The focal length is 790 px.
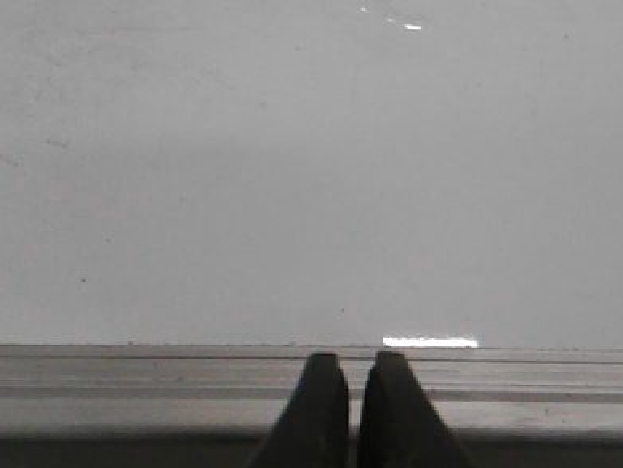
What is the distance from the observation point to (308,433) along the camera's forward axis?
89 mm

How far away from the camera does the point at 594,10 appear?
187mm

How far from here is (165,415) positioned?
182 millimetres

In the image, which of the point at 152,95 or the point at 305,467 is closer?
the point at 305,467

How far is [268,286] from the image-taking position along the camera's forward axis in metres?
0.189

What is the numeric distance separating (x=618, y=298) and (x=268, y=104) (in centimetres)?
9.5

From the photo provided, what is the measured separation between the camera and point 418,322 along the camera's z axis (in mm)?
186

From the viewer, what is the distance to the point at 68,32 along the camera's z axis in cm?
19.7

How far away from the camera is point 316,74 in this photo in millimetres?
192

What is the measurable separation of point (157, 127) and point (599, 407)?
0.402 feet

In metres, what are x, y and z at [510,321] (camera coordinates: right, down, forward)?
(0.047, 0.020, 0.184)

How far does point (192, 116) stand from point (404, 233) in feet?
0.193

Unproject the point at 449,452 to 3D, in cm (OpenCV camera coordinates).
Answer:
(1.5, 2.3, 8.6)

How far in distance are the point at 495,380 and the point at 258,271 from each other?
0.061 metres

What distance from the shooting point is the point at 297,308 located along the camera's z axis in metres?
0.189

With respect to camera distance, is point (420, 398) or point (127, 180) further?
point (127, 180)

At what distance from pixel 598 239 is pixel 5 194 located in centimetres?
14.2

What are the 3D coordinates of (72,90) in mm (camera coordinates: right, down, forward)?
(-58, -35, 196)

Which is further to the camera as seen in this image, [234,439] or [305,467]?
[234,439]

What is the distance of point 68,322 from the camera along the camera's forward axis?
0.192 m

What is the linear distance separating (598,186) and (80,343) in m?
0.128
